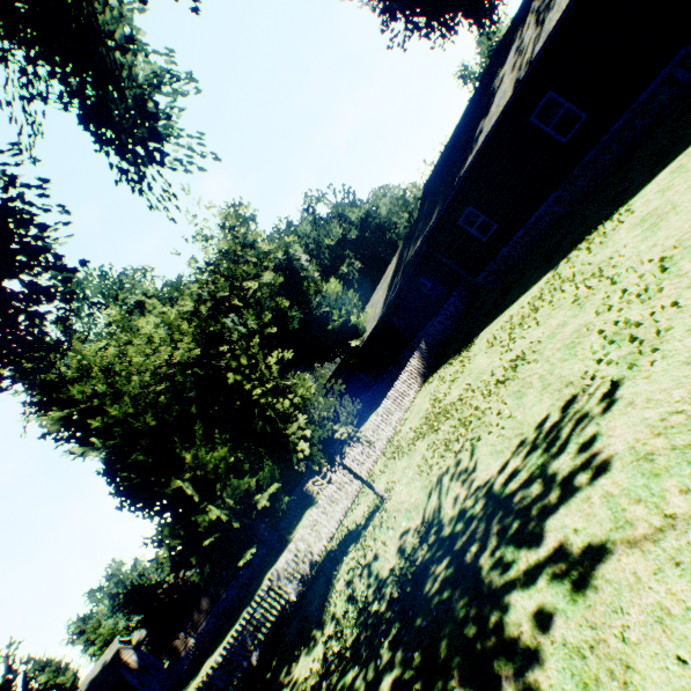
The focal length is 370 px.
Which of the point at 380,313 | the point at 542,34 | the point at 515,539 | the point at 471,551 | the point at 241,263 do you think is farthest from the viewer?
the point at 241,263

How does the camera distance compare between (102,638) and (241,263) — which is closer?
(241,263)

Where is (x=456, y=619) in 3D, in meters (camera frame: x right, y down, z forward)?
(1.54, 3.81, 4.99)

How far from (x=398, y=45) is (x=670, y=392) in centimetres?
3408

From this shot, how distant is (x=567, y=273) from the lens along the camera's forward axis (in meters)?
10.3

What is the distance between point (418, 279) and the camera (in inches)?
1051

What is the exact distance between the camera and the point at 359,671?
6605 millimetres

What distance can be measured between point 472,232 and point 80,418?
2981 centimetres

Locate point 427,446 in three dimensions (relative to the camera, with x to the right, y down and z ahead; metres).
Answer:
(2.53, 3.10, 11.20)

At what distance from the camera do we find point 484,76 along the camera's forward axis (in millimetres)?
17403

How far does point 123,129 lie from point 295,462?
40.4 feet

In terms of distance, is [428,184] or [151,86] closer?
[151,86]

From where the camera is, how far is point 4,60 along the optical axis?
14162mm

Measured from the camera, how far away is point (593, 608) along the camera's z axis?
3.29 meters

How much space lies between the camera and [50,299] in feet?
37.8

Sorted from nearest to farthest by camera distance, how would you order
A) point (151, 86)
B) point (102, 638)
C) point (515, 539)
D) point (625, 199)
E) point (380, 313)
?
point (515, 539) < point (625, 199) < point (151, 86) < point (380, 313) < point (102, 638)

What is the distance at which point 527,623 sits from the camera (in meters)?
3.85

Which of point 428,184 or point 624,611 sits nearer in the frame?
point 624,611

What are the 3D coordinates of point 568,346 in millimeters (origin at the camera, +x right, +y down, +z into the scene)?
(4427, 31, 7223)

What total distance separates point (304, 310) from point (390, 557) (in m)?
26.1

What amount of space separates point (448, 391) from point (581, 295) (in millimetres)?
6153

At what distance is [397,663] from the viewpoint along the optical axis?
561 cm

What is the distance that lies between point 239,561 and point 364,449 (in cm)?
1467
